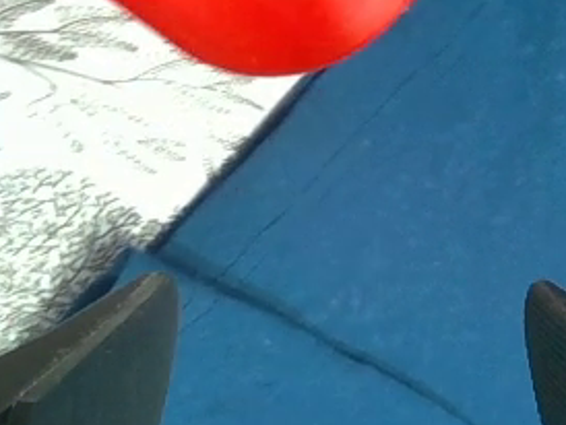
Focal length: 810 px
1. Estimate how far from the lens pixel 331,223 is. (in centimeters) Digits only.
21.9
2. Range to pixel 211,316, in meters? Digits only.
0.222
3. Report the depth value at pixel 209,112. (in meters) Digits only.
0.191
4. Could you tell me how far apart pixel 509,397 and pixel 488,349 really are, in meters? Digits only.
0.030
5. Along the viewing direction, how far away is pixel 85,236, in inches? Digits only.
7.8
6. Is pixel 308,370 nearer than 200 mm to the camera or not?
no
